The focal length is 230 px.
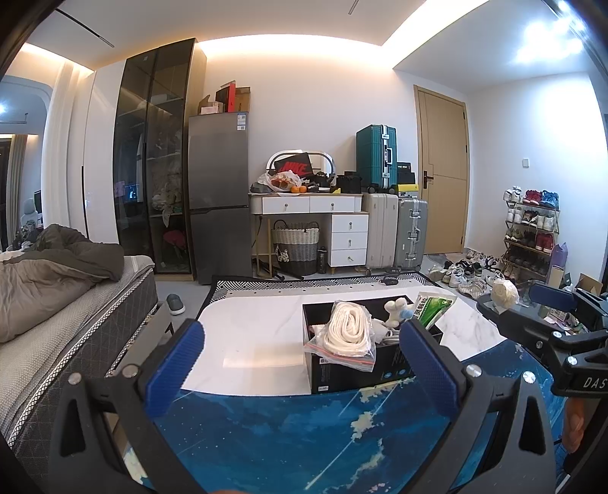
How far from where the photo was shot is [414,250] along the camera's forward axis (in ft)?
6.704

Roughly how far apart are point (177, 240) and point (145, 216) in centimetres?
38.2

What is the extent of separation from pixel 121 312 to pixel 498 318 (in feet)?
4.555

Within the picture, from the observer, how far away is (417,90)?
6.653 feet

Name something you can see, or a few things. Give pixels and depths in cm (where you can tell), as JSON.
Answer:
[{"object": "bed", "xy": [57, 304]}, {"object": "white plush toy", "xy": [397, 310], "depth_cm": 28.1}, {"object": "bagged white rope", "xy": [350, 333]}, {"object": "green packet", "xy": [435, 308], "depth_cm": 26.3}, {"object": "white marble table", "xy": [258, 342], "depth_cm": 34.8}, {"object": "blue mat", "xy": [304, 437], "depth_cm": 18.6}]

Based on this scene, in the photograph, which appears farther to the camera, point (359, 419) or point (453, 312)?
point (453, 312)

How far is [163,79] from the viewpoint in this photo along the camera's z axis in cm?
135.3

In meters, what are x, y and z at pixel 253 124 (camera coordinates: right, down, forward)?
(-0.466, -1.230, 1.966)

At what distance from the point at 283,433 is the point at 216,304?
12.69 inches

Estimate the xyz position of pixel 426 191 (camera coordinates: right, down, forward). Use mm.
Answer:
(1462, -720, 2411)

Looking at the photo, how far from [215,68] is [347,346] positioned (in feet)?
8.710

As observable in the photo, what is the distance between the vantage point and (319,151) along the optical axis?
2126mm

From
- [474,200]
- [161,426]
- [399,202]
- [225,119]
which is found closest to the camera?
[161,426]

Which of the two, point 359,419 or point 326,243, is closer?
point 359,419

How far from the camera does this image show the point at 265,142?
6.668 feet

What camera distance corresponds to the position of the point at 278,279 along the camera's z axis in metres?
1.954

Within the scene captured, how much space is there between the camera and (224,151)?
1570 millimetres

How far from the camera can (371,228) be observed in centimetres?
196.0
